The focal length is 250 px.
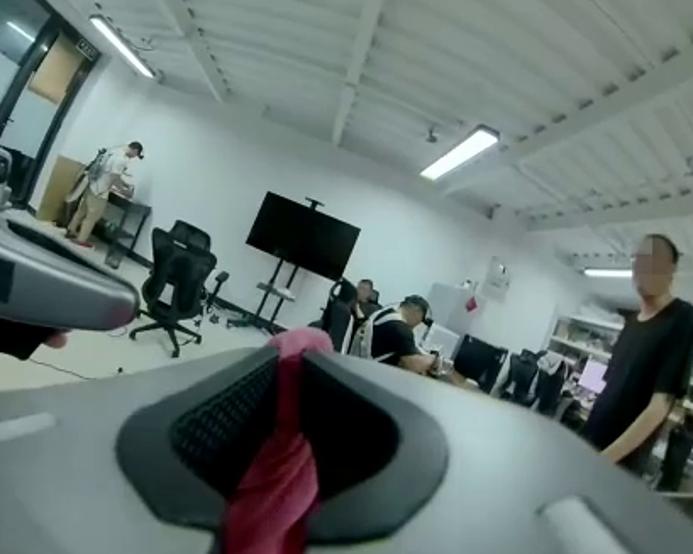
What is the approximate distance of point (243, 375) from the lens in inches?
3.60

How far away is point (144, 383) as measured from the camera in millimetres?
67

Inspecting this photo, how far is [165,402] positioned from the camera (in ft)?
0.20

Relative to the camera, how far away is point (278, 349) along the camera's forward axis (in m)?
0.12

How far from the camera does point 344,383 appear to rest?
9.5 cm

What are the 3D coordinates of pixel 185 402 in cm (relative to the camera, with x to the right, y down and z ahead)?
(-4.4, 3.9, 6.5)

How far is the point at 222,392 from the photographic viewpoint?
78 mm

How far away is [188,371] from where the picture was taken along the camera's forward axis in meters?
0.08

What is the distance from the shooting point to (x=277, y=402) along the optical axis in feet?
0.38

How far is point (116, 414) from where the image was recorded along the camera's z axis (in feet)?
0.17
